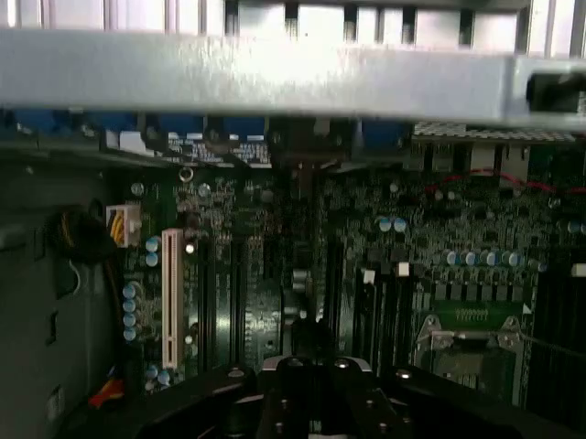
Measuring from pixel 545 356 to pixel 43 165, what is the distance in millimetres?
320

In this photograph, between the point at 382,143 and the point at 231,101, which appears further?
the point at 382,143

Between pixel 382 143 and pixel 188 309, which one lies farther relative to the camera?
pixel 188 309

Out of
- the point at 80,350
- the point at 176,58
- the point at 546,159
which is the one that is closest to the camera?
the point at 176,58

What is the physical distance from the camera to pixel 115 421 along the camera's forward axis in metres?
0.078

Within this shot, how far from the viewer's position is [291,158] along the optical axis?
12.2 cm

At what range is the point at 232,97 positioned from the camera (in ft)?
0.250

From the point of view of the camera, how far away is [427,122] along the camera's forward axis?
0.081 meters

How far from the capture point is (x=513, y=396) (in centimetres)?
24.6

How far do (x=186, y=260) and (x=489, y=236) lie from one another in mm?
198

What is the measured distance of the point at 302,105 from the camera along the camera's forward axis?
77 millimetres

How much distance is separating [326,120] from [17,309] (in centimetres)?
14.8

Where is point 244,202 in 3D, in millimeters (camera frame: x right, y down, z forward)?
(-30, -13, 229)

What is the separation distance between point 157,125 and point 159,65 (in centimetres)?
4.3

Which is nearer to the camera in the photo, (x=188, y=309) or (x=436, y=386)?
(x=436, y=386)

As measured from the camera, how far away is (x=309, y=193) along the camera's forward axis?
0.230 metres

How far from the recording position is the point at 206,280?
0.231 m

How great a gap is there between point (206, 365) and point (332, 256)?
109 mm

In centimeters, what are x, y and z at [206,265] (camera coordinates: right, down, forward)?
(-5.5, 2.7, 23.0)

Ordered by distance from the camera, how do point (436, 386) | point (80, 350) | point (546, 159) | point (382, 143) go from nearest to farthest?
point (436, 386), point (382, 143), point (80, 350), point (546, 159)

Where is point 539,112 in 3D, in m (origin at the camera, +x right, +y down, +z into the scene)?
(0.056, -0.025, 0.081)

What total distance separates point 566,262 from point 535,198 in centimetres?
4.8

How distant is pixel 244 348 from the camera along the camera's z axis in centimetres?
23.6
